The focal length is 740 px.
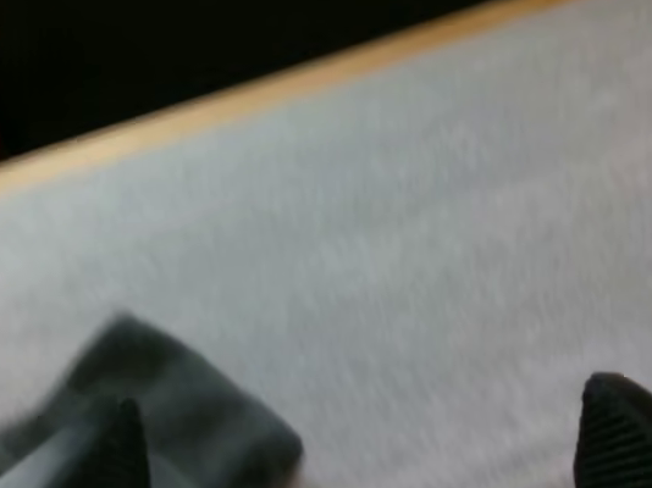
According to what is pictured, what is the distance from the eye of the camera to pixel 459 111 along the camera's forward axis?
724 mm

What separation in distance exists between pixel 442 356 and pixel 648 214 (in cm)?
20.4

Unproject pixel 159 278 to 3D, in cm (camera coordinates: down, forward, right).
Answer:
(2.9, 61.9, -13.8)

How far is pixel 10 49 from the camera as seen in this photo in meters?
1.053

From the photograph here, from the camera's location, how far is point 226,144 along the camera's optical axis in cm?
75.5

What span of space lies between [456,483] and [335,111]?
0.438 metres

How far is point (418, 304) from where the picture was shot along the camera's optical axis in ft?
1.780

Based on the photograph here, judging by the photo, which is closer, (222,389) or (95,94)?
(222,389)

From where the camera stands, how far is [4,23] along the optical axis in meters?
1.036

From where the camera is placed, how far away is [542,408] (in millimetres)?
458

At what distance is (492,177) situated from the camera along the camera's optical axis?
638 mm

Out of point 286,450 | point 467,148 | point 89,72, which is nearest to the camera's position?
point 286,450

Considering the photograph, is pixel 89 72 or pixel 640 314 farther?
pixel 89 72

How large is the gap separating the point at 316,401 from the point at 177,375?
0.096 m

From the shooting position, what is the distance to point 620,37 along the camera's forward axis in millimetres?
769

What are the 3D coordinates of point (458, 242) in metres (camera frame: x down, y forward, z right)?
(-0.001, 0.585, 0.104)

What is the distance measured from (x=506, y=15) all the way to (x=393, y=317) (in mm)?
458

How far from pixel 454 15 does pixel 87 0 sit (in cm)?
50.5

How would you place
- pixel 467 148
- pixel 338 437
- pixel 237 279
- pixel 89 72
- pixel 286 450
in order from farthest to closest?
pixel 89 72 → pixel 467 148 → pixel 237 279 → pixel 338 437 → pixel 286 450

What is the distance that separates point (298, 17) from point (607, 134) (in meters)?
0.516

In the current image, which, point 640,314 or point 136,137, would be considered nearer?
point 640,314

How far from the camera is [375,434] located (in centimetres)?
46.5

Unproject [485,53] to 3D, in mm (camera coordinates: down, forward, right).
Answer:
(-203, 795, 169)
